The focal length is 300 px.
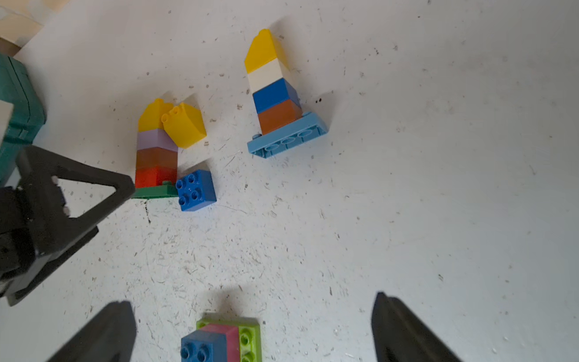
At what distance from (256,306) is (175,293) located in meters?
0.096

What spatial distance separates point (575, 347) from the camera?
207 mm

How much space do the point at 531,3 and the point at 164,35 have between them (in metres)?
0.362

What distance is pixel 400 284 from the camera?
239 millimetres

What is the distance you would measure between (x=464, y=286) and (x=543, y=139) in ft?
0.341

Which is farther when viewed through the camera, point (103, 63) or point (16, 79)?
point (16, 79)

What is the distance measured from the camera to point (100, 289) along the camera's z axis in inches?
13.65

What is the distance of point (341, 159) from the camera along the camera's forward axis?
261 mm

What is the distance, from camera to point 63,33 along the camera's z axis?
1.473 ft

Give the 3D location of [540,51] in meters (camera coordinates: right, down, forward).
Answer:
(0.170, -0.084, 0.223)

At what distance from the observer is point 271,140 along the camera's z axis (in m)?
0.245

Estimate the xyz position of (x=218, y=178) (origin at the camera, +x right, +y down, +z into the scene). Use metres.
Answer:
(-0.075, -0.004, 0.302)

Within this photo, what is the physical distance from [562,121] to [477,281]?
11.2 centimetres

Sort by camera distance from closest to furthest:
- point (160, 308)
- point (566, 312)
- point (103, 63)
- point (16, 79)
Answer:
point (566, 312), point (160, 308), point (103, 63), point (16, 79)

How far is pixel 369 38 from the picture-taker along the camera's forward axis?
10.34 inches

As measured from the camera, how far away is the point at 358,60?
0.264 m

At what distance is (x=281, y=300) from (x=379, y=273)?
0.084m

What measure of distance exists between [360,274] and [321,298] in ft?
0.123

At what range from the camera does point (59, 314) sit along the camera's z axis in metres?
0.369

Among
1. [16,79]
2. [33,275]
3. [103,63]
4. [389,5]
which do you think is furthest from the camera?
[16,79]

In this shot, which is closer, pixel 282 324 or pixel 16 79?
pixel 282 324

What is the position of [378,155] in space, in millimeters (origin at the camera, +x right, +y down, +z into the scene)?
(69, -20, 252)

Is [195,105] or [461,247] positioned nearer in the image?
[461,247]
